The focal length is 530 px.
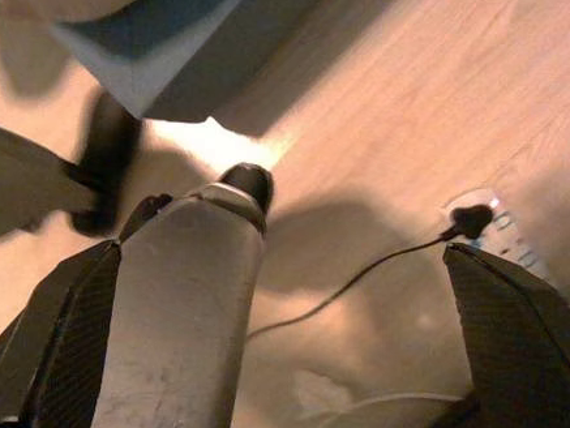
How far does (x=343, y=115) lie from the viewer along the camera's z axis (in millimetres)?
616

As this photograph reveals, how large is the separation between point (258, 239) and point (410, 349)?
39.6cm

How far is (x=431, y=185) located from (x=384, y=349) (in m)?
0.20

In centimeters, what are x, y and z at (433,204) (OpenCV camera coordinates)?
(16.8, -1.2, 61.9)

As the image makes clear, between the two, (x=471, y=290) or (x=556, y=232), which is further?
(x=556, y=232)

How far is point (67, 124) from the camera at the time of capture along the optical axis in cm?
60.9

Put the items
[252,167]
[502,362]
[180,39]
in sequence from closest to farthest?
[502,362], [180,39], [252,167]

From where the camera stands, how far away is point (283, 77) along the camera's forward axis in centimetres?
61.6

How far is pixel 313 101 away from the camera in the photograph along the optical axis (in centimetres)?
61.7

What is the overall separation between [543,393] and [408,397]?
60.8 centimetres

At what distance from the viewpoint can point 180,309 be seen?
16.6cm

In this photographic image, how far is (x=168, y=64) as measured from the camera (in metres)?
0.32

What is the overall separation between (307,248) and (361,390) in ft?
0.60

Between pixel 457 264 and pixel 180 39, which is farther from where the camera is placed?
pixel 180 39

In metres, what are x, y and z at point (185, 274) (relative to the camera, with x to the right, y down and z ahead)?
(-0.036, 0.022, 0.189)

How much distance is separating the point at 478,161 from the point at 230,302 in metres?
0.49

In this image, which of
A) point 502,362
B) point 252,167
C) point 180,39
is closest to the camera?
point 502,362

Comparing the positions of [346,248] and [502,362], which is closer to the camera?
[502,362]

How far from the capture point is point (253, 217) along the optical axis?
14.07 inches

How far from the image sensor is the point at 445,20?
0.59 m

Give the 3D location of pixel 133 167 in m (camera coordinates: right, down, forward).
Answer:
(-0.184, -0.056, 0.625)

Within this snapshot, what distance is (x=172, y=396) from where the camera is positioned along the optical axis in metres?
0.14

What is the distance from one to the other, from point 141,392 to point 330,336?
539 mm
